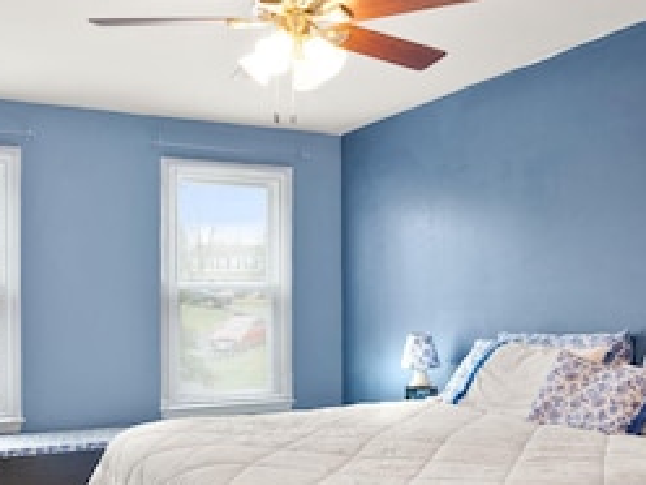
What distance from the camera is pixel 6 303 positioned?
15.3ft

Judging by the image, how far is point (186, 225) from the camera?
17.3 ft

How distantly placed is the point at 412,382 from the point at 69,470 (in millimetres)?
2039

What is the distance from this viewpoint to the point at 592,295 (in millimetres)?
3748

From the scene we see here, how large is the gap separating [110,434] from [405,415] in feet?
6.60

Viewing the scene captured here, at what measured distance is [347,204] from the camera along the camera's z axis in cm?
576

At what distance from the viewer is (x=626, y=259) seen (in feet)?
11.8

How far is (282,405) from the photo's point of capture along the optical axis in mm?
5488

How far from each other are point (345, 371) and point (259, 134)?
1.80 metres

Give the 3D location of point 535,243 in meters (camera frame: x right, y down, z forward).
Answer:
(1.10, 0.02, 4.11)

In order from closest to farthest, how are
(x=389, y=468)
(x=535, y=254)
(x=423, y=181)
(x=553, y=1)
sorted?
(x=389, y=468), (x=553, y=1), (x=535, y=254), (x=423, y=181)

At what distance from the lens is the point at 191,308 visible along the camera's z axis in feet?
17.2

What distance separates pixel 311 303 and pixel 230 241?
0.75 m

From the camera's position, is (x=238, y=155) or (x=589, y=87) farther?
(x=238, y=155)

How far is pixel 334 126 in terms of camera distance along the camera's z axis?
5588 mm

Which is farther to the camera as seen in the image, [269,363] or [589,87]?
[269,363]

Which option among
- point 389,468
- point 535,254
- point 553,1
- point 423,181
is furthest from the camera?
point 423,181

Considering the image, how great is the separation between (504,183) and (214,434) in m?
2.26

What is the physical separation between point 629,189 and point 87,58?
2660 mm

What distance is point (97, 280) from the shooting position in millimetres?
4932

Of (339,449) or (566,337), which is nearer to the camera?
(339,449)

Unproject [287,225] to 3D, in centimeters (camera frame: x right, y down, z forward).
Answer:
(-25, -10, 558)

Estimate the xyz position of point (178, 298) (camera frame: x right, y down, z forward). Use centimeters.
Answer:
(-96, 38, 518)
